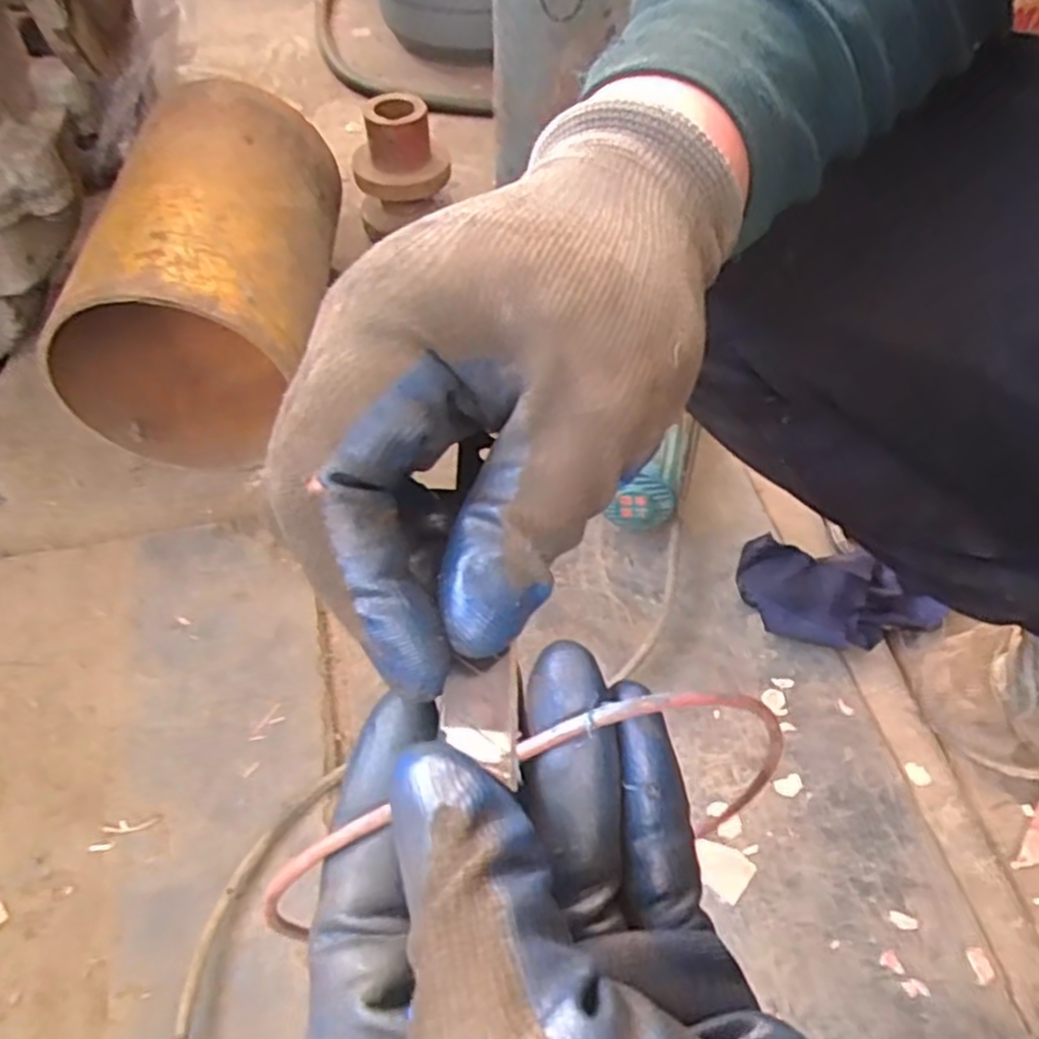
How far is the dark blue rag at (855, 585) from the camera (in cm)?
62.0
